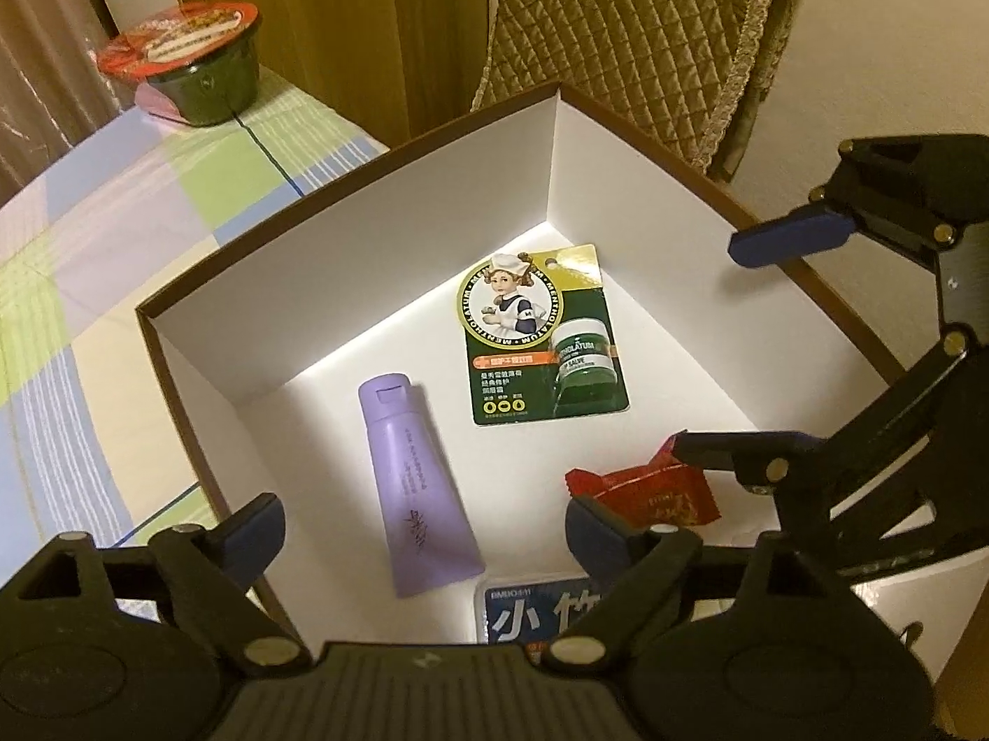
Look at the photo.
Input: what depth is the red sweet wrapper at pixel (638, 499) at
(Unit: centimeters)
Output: 23.1
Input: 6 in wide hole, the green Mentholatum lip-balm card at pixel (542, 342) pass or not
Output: yes
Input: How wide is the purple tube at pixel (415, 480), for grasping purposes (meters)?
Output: 0.038
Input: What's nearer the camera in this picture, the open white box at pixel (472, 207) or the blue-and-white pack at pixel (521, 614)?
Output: blue-and-white pack
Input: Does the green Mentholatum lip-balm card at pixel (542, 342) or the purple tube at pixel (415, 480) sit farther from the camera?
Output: green Mentholatum lip-balm card
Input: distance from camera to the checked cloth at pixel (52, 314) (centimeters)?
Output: 35.7
